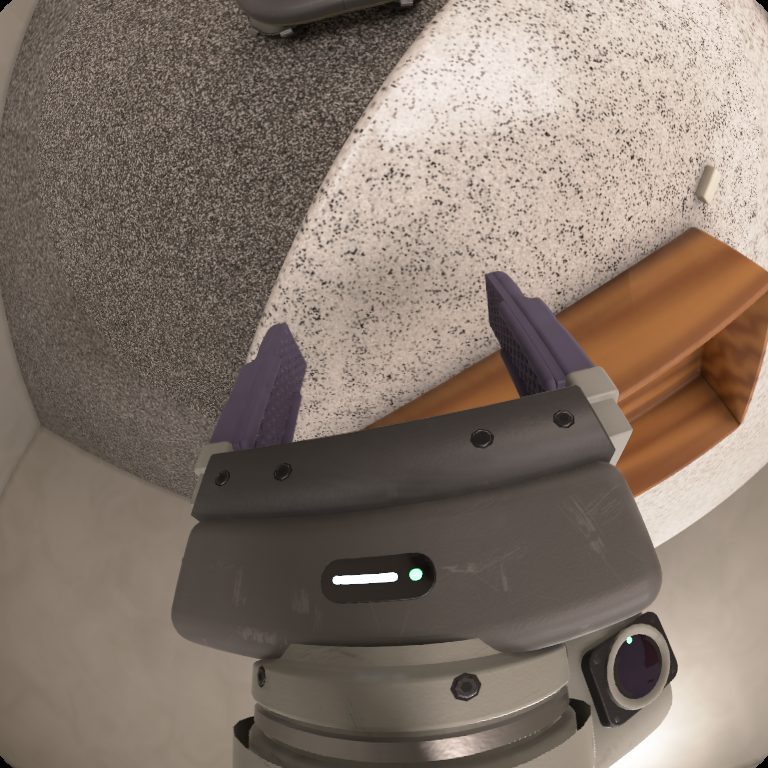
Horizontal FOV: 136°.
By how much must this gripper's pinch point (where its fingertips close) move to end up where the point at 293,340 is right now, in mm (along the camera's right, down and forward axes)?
(-47, 9, 3)

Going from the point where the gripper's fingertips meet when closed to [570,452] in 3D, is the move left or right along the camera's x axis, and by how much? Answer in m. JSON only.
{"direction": "right", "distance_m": 0.033}

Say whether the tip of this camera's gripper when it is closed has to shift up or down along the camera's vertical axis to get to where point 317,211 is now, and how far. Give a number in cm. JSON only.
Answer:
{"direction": "up", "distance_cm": 10.1}

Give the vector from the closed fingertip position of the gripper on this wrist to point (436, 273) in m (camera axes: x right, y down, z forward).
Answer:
(0.041, -0.062, 0.105)

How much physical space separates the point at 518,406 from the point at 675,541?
283.0cm

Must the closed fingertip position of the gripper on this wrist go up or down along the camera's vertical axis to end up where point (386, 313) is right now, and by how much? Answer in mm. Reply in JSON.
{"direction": "up", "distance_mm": 32}

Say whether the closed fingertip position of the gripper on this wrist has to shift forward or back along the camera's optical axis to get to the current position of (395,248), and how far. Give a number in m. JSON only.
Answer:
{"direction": "forward", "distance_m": 0.090}

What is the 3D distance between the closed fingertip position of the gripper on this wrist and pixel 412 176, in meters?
0.133

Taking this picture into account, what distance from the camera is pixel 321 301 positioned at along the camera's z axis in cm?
27.0

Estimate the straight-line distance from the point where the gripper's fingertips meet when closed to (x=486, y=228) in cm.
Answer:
14.5

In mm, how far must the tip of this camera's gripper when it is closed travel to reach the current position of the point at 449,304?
142

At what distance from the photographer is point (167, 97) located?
1.946ft

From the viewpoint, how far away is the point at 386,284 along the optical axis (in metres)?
0.261

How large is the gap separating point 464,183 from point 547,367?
189 millimetres

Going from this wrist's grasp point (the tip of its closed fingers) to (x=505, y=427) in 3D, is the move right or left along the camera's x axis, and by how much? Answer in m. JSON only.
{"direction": "right", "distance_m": 0.022}

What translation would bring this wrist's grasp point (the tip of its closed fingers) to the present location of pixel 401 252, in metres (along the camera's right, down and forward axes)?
(0.012, -0.075, 0.092)

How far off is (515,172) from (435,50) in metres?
0.112

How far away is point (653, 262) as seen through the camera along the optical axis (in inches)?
8.56

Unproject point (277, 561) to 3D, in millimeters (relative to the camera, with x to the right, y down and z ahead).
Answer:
(-19, 32, 51)

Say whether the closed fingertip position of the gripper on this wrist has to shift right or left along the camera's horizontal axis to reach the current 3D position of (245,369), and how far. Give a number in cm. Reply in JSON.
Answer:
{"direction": "left", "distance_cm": 5.9}
